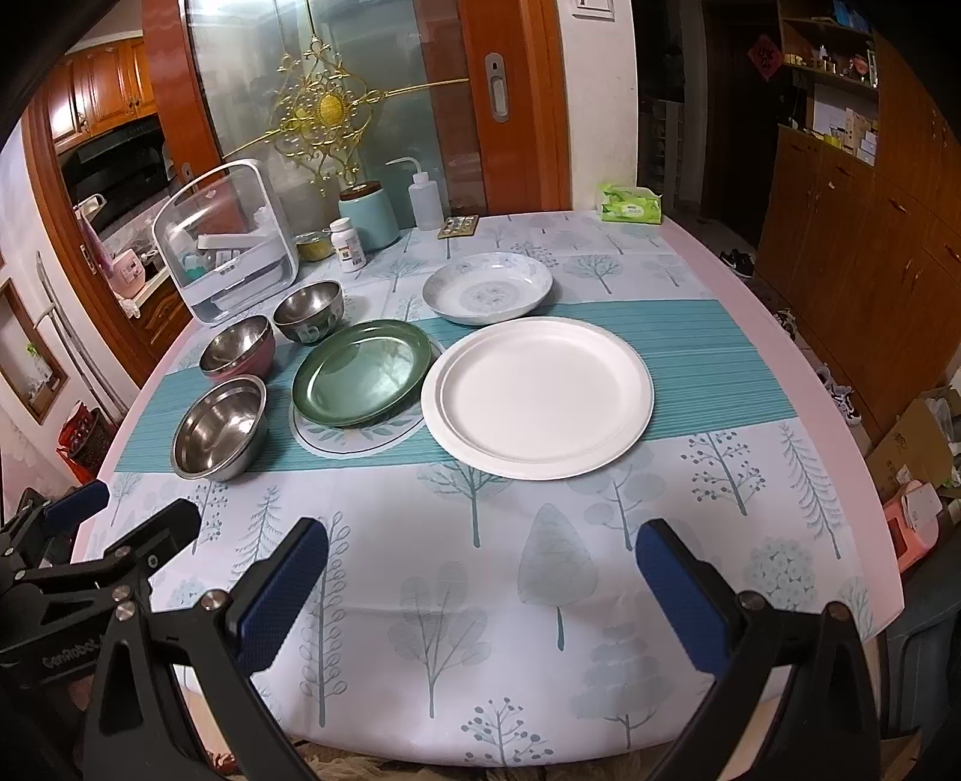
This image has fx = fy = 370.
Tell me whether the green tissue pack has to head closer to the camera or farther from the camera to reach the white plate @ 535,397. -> closer
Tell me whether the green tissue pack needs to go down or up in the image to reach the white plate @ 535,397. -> down
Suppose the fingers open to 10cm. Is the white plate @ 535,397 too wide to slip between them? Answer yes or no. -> yes
